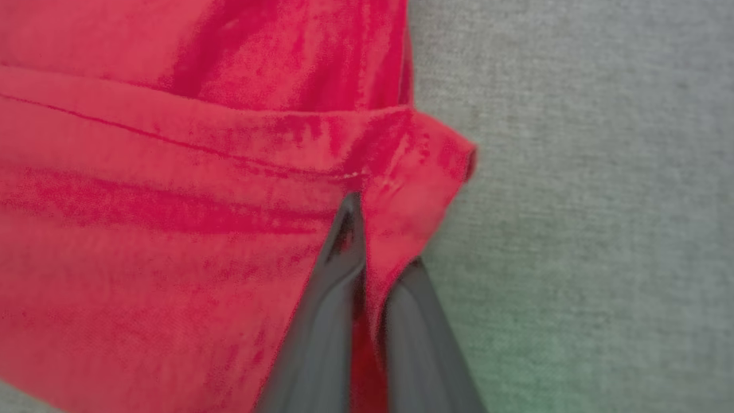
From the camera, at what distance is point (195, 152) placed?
107mm

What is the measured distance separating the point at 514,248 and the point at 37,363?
13.0 centimetres

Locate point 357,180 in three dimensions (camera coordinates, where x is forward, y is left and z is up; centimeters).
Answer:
(10.1, 0.2, 0.7)

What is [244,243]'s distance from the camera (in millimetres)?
104

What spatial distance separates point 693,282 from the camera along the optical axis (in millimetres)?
98

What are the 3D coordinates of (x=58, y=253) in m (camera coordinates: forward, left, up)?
(0.107, 0.085, -0.013)

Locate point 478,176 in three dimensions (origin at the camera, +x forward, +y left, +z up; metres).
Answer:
(0.105, -0.030, 0.008)

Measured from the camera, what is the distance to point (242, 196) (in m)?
0.104

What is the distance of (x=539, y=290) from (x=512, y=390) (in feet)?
0.081

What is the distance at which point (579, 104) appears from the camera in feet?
0.356

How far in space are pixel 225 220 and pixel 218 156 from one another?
0.058ft

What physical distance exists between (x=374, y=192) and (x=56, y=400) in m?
0.100

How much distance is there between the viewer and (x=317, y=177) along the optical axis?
10.2 centimetres

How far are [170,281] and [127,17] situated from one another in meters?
0.085

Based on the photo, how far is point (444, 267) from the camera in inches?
3.96

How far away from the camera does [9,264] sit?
0.351 ft

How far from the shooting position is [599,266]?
0.327ft

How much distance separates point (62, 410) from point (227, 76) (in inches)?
3.95
